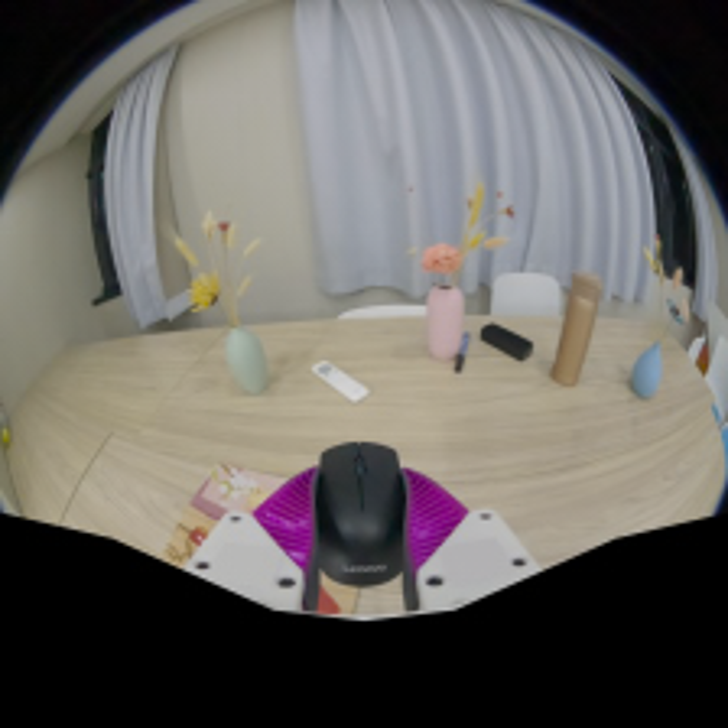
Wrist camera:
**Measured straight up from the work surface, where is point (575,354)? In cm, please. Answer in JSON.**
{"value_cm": 7.5}

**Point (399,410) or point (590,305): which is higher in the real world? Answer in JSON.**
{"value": "point (590,305)"}

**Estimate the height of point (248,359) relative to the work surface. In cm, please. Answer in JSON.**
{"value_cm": 8.6}

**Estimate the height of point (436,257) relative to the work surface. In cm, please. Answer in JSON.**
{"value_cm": 22.0}

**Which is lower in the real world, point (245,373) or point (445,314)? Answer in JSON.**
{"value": "point (245,373)"}

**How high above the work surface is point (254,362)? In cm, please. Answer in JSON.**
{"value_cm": 7.6}

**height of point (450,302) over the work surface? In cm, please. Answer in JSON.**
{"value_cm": 12.9}

